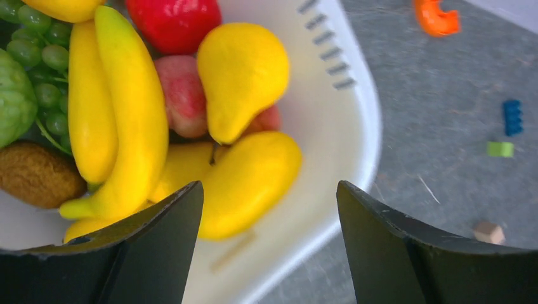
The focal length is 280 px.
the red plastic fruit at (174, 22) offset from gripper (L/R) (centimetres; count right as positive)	-7.6
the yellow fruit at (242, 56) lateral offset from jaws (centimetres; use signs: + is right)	-1.9
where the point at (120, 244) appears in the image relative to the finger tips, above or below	below
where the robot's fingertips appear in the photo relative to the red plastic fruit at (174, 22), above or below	below
